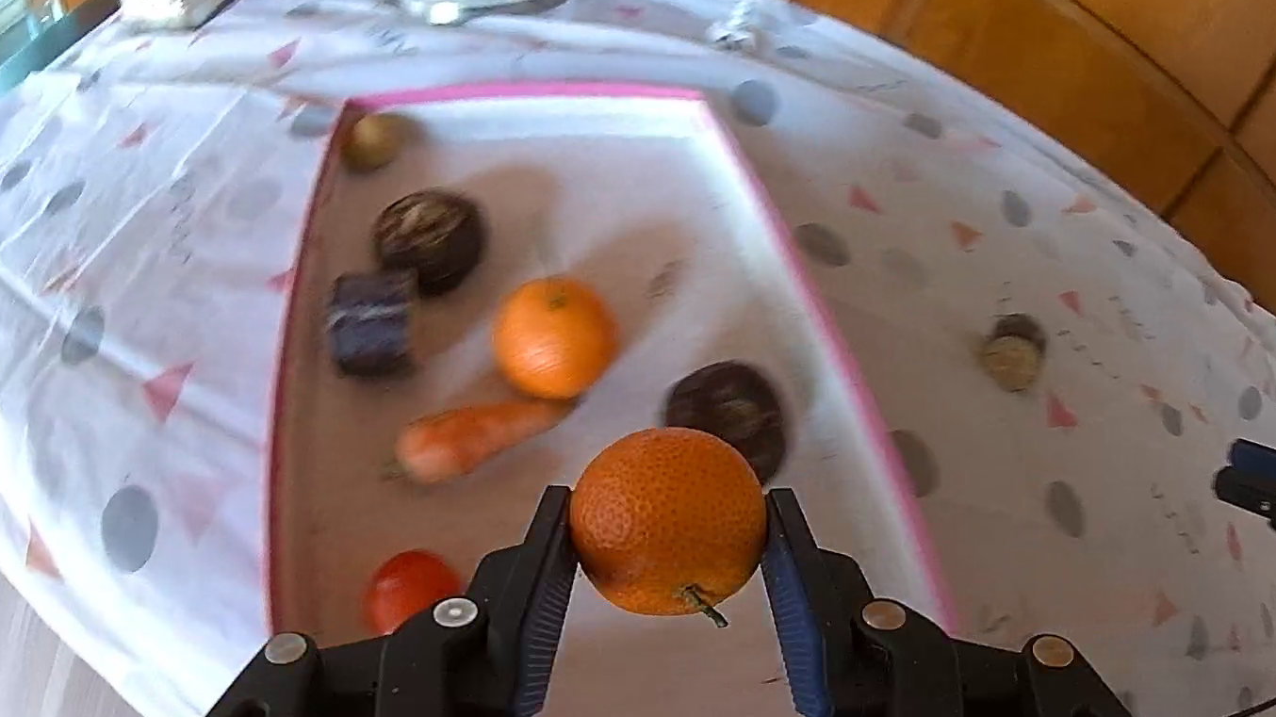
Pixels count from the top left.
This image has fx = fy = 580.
The estimated depth of the large dark fruit at pixel (730, 401) from the camera is 19 centimeters.
The orange at pixel (668, 508) is approximately 4 centimeters in width.
The orange at pixel (668, 508) lies at roughly 10 centimeters from the camera.
